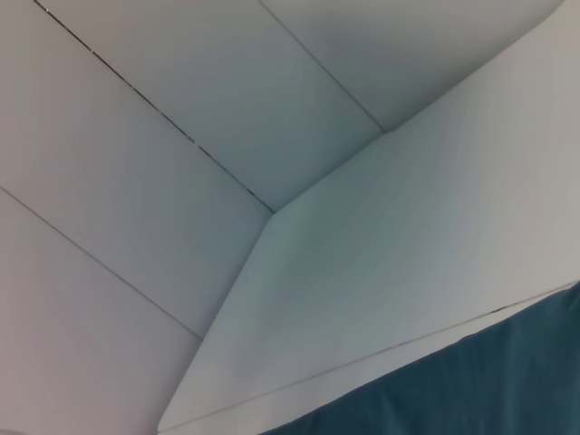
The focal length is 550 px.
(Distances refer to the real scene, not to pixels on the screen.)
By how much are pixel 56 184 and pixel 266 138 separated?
1.375 feet

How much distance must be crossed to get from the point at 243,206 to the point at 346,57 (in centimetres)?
42.5

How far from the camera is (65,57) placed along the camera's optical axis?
3.586ft

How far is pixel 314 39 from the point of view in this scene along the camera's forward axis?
0.987 meters

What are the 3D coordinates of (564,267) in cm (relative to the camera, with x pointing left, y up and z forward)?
(-21.9, -3.9, 45.2)

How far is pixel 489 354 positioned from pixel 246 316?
58.9 cm

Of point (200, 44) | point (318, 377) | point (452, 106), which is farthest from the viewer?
point (200, 44)

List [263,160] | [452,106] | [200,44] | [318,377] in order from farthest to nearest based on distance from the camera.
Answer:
[263,160] → [200,44] → [452,106] → [318,377]

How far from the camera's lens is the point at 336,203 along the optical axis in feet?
3.349

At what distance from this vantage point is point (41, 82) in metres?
1.047

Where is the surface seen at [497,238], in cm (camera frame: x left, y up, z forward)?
(-20.2, -1.9, 55.3)

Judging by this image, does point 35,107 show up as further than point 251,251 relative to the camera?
No

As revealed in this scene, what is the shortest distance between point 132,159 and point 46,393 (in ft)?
1.530

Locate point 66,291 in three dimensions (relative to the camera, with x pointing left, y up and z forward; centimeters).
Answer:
(39.2, -12.2, 94.9)

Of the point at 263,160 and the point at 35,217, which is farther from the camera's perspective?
the point at 263,160

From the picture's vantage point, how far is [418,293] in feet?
1.950

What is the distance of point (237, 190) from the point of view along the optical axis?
125.6 cm

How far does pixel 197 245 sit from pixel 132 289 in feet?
0.570

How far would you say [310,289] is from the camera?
2.731 ft

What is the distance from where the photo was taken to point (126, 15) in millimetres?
1054

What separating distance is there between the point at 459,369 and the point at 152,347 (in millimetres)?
685

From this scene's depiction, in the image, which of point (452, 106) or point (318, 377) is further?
point (452, 106)

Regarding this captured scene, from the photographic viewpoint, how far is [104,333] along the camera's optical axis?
3.157ft
